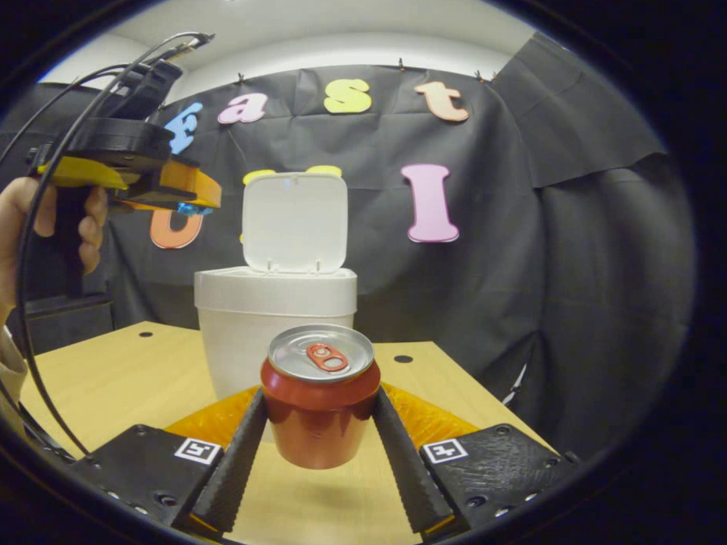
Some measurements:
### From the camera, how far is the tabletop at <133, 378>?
336 millimetres.

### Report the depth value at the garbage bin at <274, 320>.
254 millimetres.

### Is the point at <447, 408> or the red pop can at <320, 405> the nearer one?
The red pop can at <320, 405>.

